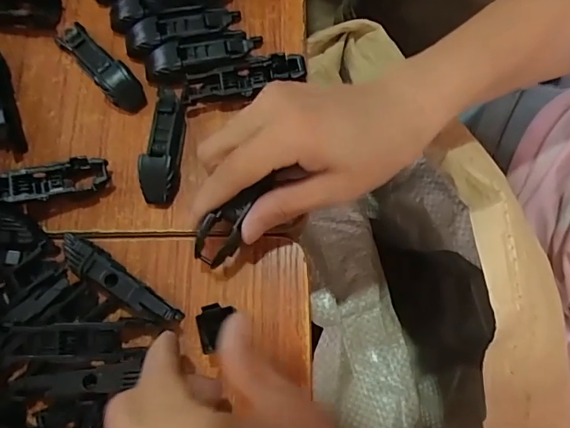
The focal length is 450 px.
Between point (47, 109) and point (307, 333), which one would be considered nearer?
point (307, 333)

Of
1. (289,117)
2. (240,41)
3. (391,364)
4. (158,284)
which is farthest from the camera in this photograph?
(391,364)

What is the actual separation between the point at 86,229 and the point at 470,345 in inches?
13.34

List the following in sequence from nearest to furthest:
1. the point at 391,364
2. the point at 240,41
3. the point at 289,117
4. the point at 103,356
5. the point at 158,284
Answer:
the point at 289,117, the point at 103,356, the point at 158,284, the point at 240,41, the point at 391,364

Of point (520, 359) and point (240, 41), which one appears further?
point (240, 41)

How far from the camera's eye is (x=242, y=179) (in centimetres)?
21.5

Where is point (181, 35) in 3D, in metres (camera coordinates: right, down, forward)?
(-0.062, -0.107, 0.272)

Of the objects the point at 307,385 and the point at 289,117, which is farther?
the point at 307,385

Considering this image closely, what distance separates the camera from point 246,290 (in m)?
0.243

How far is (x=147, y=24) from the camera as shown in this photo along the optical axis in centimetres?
27.4

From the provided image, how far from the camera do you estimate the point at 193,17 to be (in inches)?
10.96

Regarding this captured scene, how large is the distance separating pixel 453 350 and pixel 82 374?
0.348m

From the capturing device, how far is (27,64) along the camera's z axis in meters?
0.281

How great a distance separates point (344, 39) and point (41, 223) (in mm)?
252

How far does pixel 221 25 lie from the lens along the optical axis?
0.277 metres

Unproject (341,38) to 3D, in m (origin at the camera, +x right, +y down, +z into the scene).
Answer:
(0.044, -0.137, 0.353)

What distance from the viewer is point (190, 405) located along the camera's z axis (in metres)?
0.149

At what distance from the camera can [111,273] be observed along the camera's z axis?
229mm

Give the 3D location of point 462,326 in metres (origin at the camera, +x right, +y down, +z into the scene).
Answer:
(0.168, 0.107, 0.428)

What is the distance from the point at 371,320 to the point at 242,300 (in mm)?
138

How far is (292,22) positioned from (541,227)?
0.760 ft

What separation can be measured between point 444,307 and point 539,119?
0.658ft

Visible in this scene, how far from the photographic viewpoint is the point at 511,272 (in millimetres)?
236
